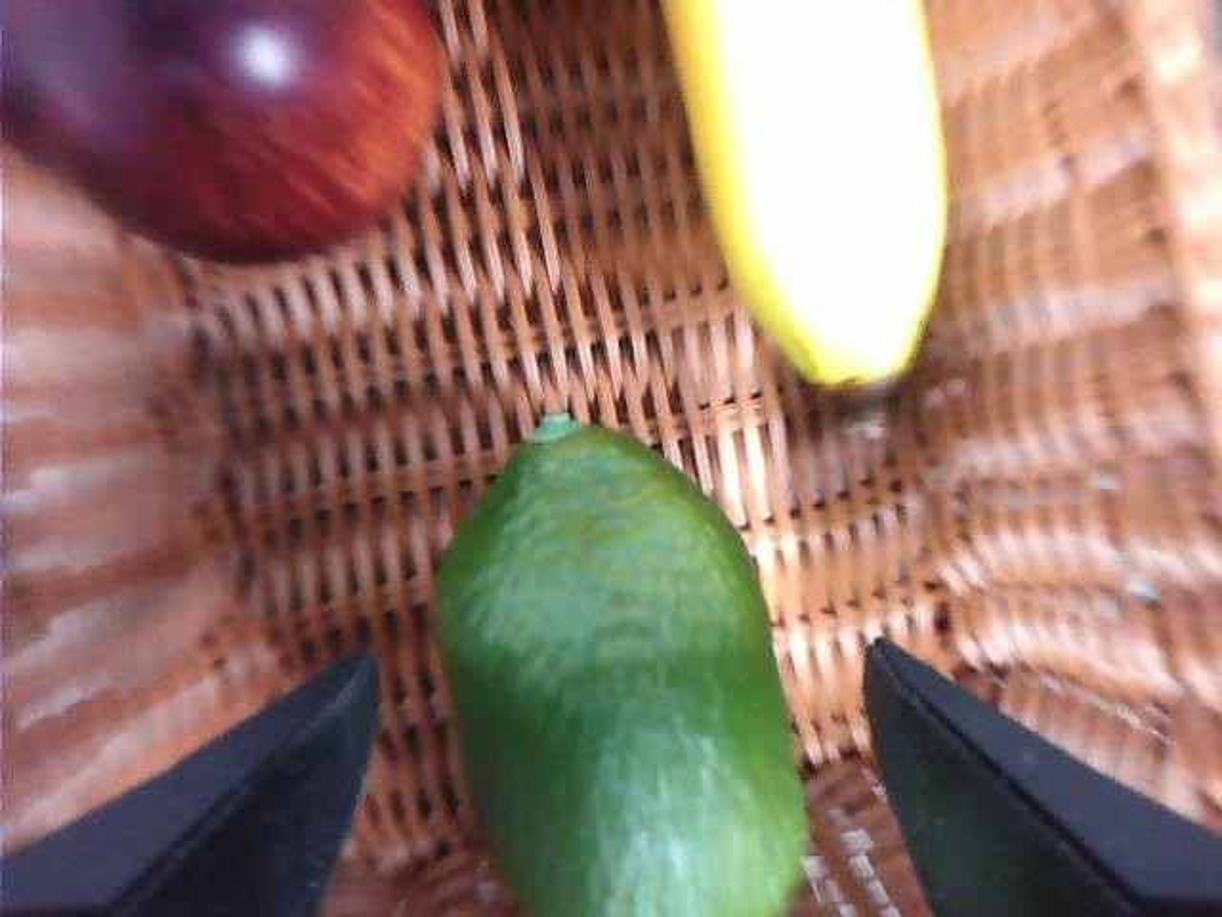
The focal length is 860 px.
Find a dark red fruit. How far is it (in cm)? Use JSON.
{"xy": [212, 115], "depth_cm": 11.2}
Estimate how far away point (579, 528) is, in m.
0.124
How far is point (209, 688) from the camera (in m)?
0.157
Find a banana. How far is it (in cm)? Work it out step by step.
Location: (812, 172)
Opposite edges: (707, 202), (945, 165)
Size in the image = sqrt((945 - 707)^2 + (202 - 165)^2) = 241 px
Real size: about 3.9 cm
Depth = focal length * real size / size in the image = 860 * 3.9 / 241 = 13.9 cm
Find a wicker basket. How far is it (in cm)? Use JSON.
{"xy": [575, 287], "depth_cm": 17.3}
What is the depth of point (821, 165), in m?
0.135
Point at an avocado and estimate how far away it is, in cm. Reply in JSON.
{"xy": [621, 690], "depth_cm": 11.8}
